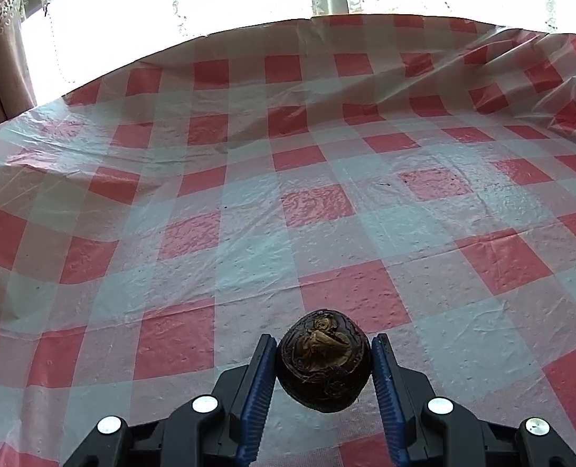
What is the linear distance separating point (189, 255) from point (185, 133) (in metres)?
0.245

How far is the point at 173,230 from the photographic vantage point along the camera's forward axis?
29.1 centimetres

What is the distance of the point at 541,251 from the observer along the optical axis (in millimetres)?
184

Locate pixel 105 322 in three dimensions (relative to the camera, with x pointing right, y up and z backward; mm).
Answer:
(-139, -63, -211)

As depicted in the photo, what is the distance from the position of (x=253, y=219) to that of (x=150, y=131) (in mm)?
264

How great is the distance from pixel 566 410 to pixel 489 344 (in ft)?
0.195

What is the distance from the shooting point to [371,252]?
0.717 feet

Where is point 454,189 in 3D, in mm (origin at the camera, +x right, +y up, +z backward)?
(148, 43, -264)

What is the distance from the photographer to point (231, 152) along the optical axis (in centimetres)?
41.9

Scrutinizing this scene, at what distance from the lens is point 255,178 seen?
13.58 inches

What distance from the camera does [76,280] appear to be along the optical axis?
258mm

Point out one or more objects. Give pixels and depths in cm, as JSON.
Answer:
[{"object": "red-and-white checked plastic cloth", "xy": [325, 210], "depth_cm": 26.9}]

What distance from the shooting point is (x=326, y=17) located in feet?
1.515

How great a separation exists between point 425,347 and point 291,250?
0.118 m

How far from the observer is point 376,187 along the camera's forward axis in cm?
28.6

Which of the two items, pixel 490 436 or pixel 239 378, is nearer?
pixel 490 436

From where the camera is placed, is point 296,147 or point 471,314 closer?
point 471,314

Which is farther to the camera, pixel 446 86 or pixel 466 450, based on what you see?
pixel 446 86
